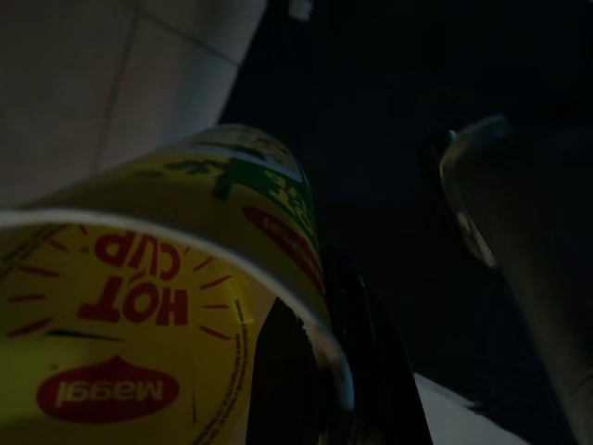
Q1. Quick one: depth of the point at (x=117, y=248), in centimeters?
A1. 10.9

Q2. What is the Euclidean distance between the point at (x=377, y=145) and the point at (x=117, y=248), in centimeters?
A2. 46.5

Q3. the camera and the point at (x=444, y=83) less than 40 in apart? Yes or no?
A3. yes

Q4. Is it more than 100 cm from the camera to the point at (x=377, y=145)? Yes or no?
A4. no

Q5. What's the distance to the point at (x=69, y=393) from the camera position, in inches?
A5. 3.6

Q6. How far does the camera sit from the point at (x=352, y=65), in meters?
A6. 0.501

